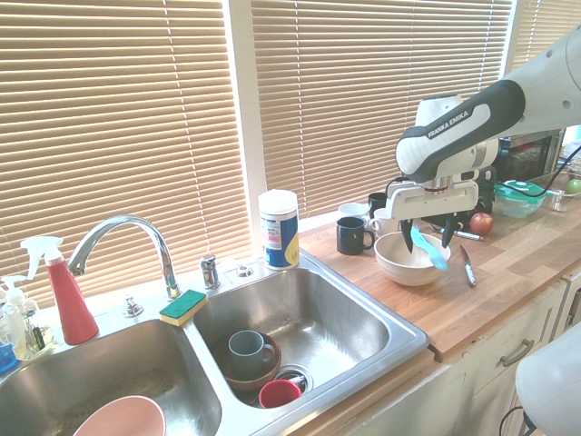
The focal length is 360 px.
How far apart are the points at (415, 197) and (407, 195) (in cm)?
2.1
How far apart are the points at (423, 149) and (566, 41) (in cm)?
22.3
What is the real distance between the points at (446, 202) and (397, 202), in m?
0.110
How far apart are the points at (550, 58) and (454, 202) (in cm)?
40.0
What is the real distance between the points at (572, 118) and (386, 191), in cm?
37.6
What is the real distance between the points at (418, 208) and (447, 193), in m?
0.068
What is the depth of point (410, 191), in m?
0.766
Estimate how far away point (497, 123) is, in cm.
46.8
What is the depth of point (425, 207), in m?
0.787
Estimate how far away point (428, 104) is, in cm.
68.4
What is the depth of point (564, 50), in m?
0.407
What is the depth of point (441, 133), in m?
0.549
